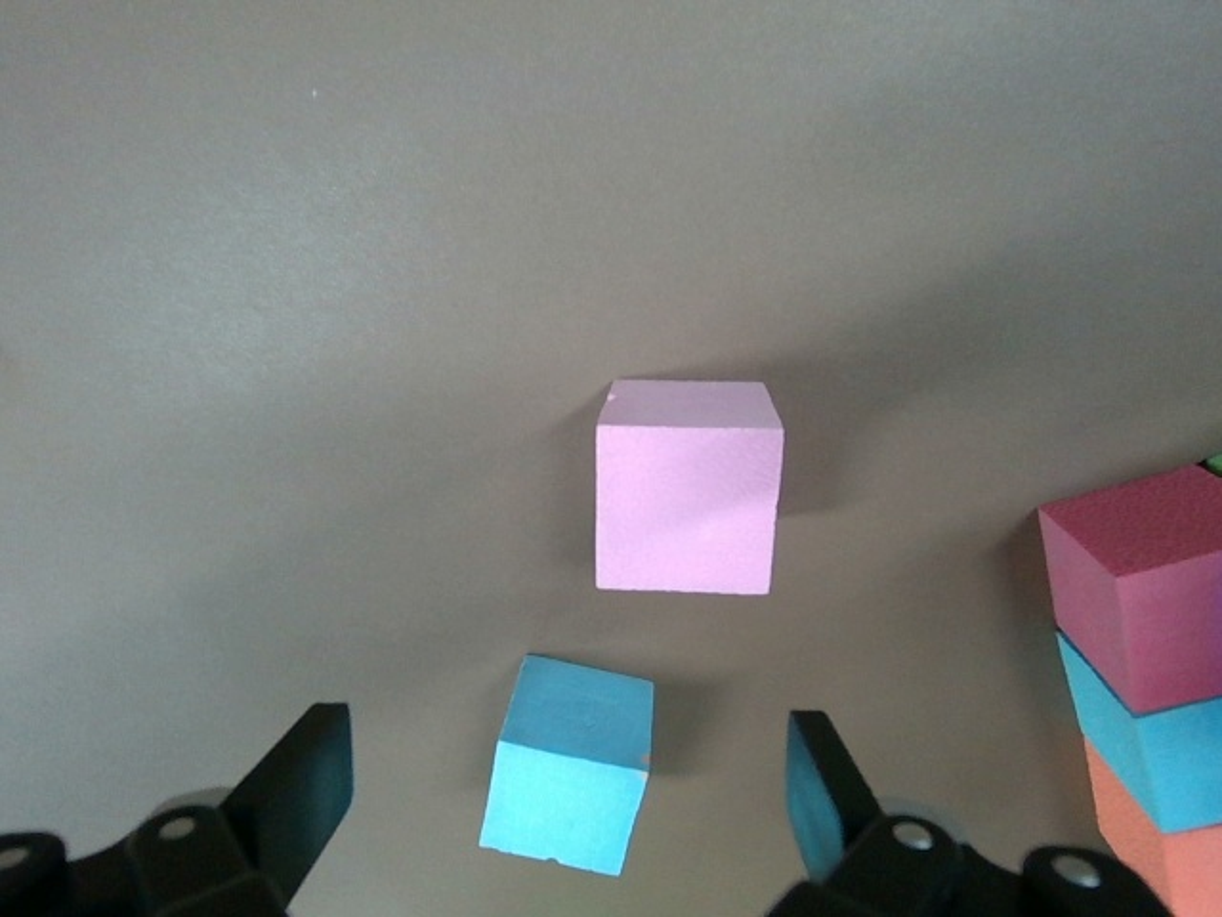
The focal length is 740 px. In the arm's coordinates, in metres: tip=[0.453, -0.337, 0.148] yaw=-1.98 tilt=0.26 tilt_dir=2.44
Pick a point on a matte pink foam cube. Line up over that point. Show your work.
Matte pink foam cube: at (690, 449)
Spot straight below the gripper: (607, 556)
Error right in the image ≈ 0.027 m
Error up in the image ≈ 0.039 m
Image right, in the arm's axes = (cos(yaw), sin(yaw)) = (cos(-1.98), sin(-1.98)) = (-0.398, -0.917)
Image up, in the arm's axes = (-sin(yaw), cos(yaw)) = (0.917, -0.398)
Move = error right × image right + error up × image up = 0.027 × (-0.398, -0.917) + 0.039 × (0.917, -0.398) = (0.025, -0.040) m
Target = tip + move = (0.453, -0.337) + (0.025, -0.040) = (0.478, -0.377) m
Distance to move = √(0.025² + (-0.040)²) = 0.047 m
Lined up before moving (within 0.02 m)? 0.047 ≥ 0.02, so no
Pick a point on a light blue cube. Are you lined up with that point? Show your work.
Light blue cube: at (569, 768)
Spot straight below the gripper: (607, 556)
Error right in the image ≈ -0.018 m
Error up in the image ≈ -0.097 m
Image right, in the arm's axes = (cos(yaw), sin(yaw)) = (cos(-1.98), sin(-1.98)) = (-0.398, -0.917)
Image up, in the arm's axes = (-sin(yaw), cos(yaw)) = (0.917, -0.398)
Move = error right × image right + error up × image up = -0.018 × (-0.398, -0.917) + (-0.097) × (0.917, -0.398) = (-0.082, 0.055) m
Target = tip + move = (0.453, -0.337) + (-0.082, 0.055) = (0.371, -0.282) m
Distance to move = √((-0.082)² + 0.055²) = 0.099 m
Lined up (within 0.02 m)? 0.099 ≥ 0.02, so no
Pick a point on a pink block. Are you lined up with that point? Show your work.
Pink block: at (1135, 549)
Spot straight below the gripper: (607, 556)
Error right in the image ≈ 0.184 m
Error up in the image ≈ -0.003 m
Image right, in the arm's axes = (cos(yaw), sin(yaw)) = (cos(-1.98), sin(-1.98)) = (-0.398, -0.917)
Image up, in the arm's axes = (-sin(yaw), cos(yaw)) = (0.917, -0.398)
Move = error right × image right + error up × image up = 0.184 × (-0.398, -0.917) + (-0.003) × (0.917, -0.398) = (-0.076, -0.168) m
Target = tip + move = (0.453, -0.337) + (-0.076, -0.168) = (0.377, -0.505) m
Distance to move = √((-0.076)² + (-0.168)²) = 0.184 m
Lined up (within 0.02 m)? 0.184 ≥ 0.02, so no
